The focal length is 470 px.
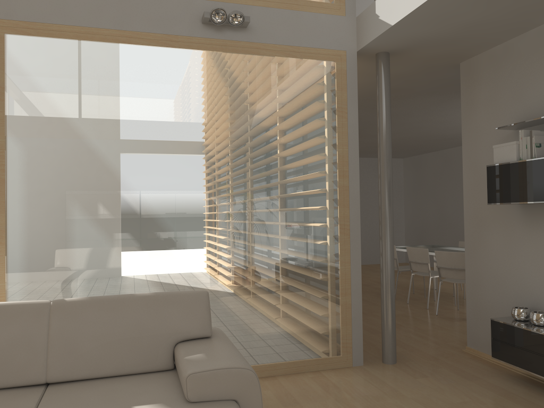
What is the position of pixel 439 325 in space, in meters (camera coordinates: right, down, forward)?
(1.92, 1.39, 5.40)

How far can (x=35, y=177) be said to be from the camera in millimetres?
3332

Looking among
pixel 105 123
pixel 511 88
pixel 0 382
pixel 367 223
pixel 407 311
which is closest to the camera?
pixel 0 382

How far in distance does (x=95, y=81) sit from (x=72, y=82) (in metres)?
0.16

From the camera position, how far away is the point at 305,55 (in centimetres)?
394

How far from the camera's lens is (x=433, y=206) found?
36.2 ft

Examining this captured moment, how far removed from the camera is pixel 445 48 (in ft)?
13.3

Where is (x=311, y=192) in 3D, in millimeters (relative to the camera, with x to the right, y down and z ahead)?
(326, -100, 3930)

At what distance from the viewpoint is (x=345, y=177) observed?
4023 mm

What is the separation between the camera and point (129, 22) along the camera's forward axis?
354 cm

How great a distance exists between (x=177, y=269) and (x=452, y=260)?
3649 millimetres

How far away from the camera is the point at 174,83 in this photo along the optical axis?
143 inches

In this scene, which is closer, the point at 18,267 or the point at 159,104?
the point at 18,267

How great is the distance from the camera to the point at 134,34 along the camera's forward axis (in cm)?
355

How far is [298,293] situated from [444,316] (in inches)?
112

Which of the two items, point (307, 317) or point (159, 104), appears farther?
point (307, 317)

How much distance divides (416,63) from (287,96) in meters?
1.42

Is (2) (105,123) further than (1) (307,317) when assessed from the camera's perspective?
No

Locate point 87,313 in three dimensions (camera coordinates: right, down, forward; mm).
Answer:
(-1030, 612, 2629)

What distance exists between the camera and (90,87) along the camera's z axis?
3454 millimetres

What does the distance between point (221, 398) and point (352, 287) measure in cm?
201

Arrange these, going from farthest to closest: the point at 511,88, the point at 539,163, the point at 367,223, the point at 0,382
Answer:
1. the point at 367,223
2. the point at 511,88
3. the point at 539,163
4. the point at 0,382

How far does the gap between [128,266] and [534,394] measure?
10.0 feet
